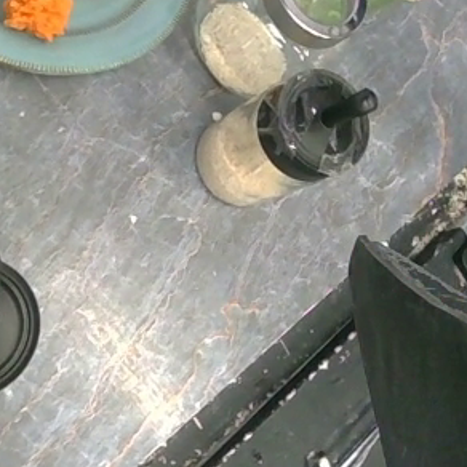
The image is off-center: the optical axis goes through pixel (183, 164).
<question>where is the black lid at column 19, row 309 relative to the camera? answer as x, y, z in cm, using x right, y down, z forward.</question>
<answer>[-7.1, 6.3, 30.0]</answer>
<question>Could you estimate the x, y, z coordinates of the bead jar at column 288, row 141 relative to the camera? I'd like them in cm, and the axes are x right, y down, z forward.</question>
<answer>[5.8, -1.3, 37.8]</answer>
